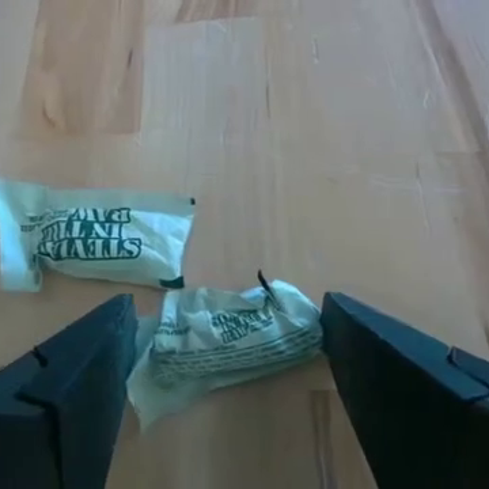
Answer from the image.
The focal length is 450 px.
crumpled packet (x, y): (227, 333)
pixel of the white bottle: Not visible.
